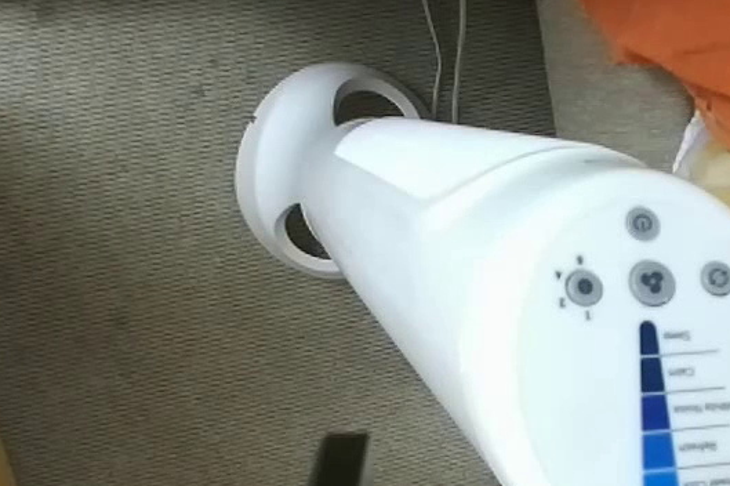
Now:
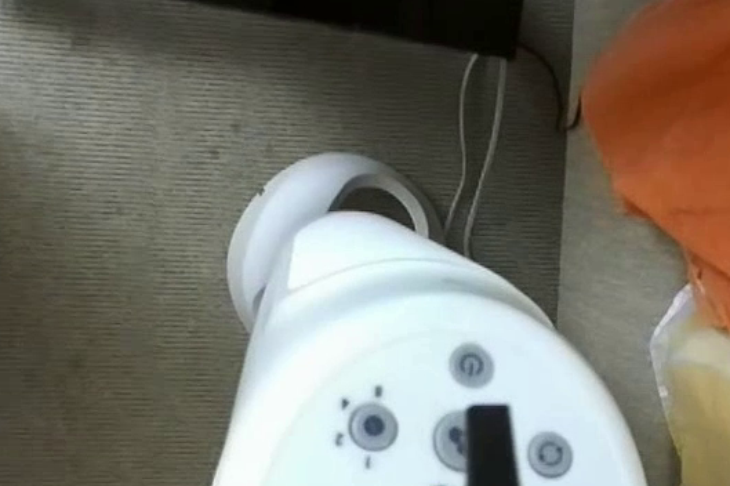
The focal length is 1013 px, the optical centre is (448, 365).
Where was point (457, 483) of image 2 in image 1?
[657, 317]
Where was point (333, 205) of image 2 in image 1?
[335, 115]
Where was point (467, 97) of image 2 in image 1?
out of view
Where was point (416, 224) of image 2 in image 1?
[407, 116]
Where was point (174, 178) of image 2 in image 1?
[167, 124]
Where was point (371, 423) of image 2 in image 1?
[582, 284]
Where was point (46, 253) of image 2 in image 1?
[65, 224]
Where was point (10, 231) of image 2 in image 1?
[26, 210]
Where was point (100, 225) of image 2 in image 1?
[109, 186]
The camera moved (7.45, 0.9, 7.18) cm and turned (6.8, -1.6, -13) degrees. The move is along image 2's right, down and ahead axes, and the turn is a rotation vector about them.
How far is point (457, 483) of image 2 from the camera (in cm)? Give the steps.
Match in image 1: (657, 317)
Lens distortion: small
With the camera's turn undone = (657, 317) rotated by (-6.8, 1.6, 13) degrees = (679, 488)
Parallax in x = 679 - 457 = 222 px
Pixels from centre = 679 - 448 = 231 px
Depth = (focal length * move right - pixels from centre * move ahead) / parallax = (1013 * 7.45 - 231 * 7.18) / 222 = (7546.85 - 1658.58) / 222 = 5888.27 / 222 = 26.5 cm
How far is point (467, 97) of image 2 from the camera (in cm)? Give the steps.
Match in image 1: out of view, so can't triangulate
Estimated depth ~ 119.3 cm
